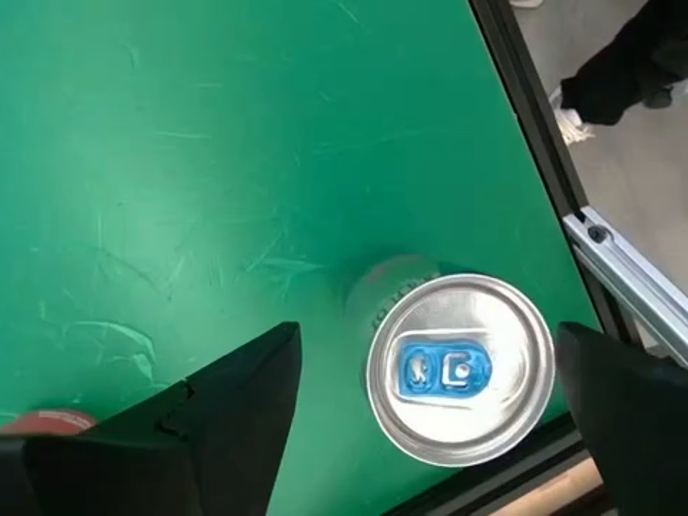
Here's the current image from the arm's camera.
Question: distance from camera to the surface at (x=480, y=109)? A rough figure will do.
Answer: 28 centimeters

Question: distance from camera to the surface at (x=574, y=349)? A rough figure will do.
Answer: 9 centimeters

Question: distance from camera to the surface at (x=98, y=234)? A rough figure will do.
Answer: 25 centimeters

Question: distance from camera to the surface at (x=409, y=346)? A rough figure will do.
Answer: 14 centimeters

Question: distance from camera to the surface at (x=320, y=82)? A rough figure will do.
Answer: 27 centimeters

